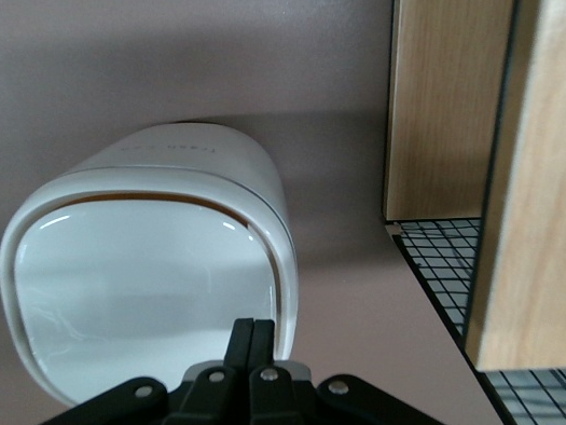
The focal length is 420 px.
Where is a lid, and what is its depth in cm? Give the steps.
Pixel: (134, 288)
Opposite edges: (18, 308), (277, 277)
Size in the image = √((277 - 18)² + (308 - 277)²) = 261 px
Actual size ≈ 11.6 cm
Depth = focal length × actual size / size in the image = 420 × 11.6 / 261 = 18.7 cm
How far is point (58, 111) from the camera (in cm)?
28.8
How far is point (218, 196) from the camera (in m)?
0.171
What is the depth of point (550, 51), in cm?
12.7
